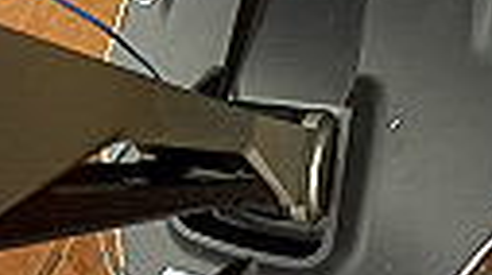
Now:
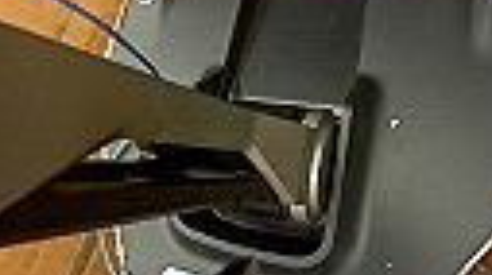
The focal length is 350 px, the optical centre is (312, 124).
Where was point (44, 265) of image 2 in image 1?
hidden
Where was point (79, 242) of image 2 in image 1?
hidden
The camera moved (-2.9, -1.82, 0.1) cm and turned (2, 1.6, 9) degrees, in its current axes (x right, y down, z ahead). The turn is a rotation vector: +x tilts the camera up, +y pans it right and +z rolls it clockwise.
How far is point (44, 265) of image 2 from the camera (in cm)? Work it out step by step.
Same point in image 1: hidden, so can't triangulate
Estimated depth ≈ 99.0 cm
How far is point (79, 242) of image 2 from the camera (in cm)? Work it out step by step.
Same point in image 1: hidden, so can't triangulate
Estimated depth ≈ 94.7 cm
